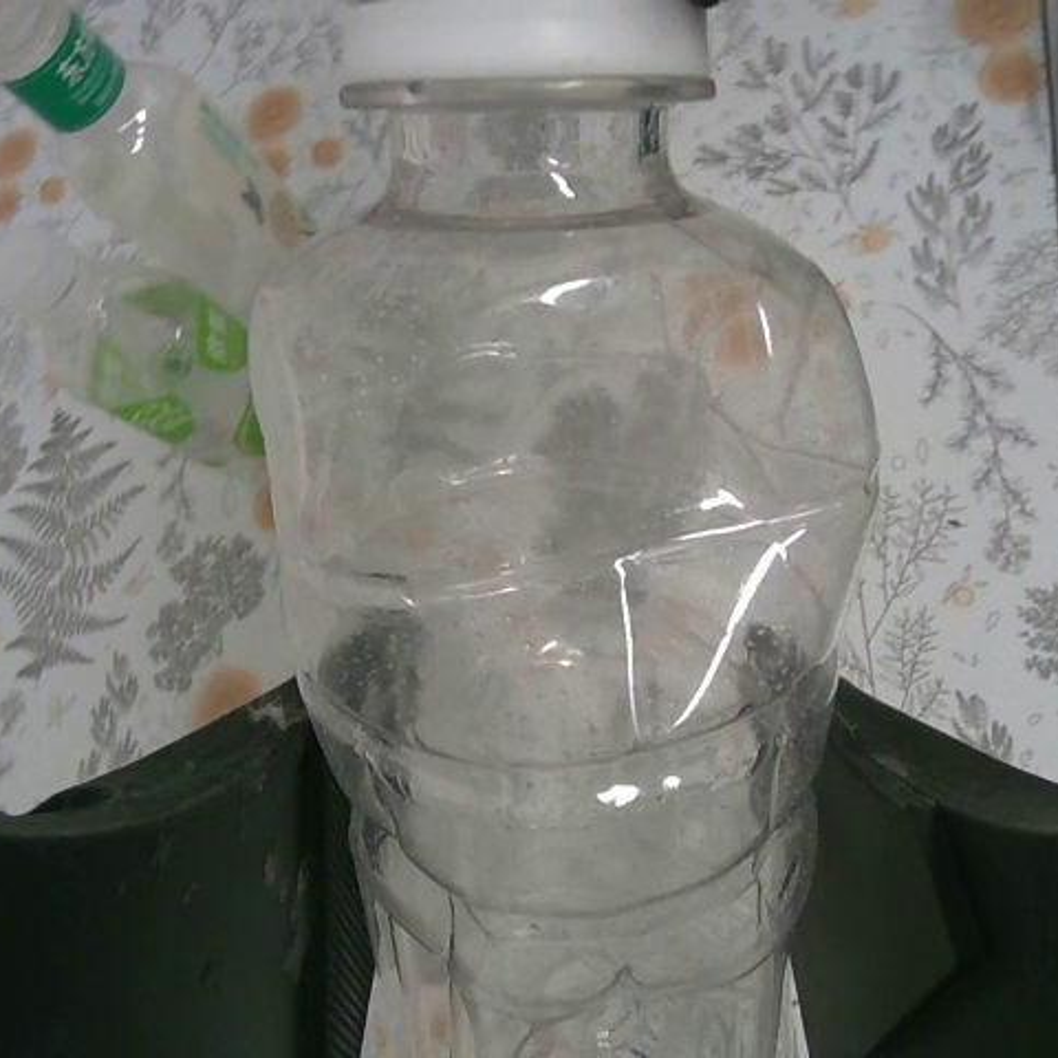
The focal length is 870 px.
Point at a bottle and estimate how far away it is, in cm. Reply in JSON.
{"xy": [155, 159], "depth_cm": 36.0}
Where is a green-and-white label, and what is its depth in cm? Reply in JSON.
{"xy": [78, 82], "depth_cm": 32.7}
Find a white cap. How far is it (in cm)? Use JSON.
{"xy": [29, 274], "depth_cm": 31.0}
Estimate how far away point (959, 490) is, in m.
0.360
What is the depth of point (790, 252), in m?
0.405
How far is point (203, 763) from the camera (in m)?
0.086
